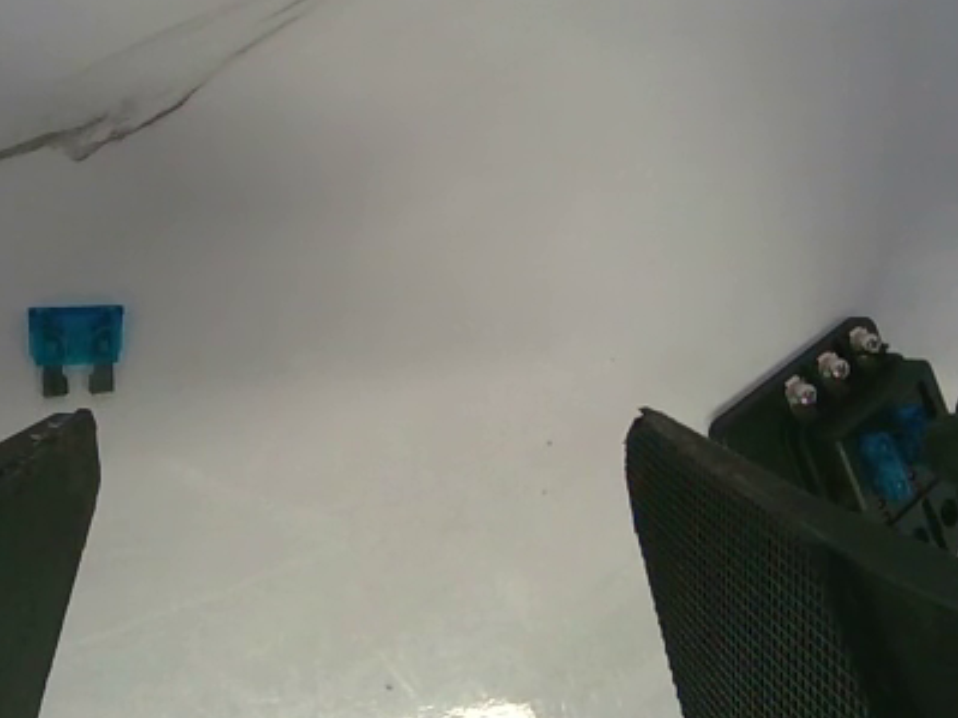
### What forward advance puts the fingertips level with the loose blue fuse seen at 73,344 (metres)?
Roughly 0.036 metres ahead of the tips.

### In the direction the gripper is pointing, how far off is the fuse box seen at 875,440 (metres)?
The fuse box seen at 875,440 is 0.055 metres ahead.

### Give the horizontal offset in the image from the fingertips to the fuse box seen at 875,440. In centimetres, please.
Looks like 14.8 centimetres to the right.

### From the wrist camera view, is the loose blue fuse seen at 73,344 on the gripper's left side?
Yes

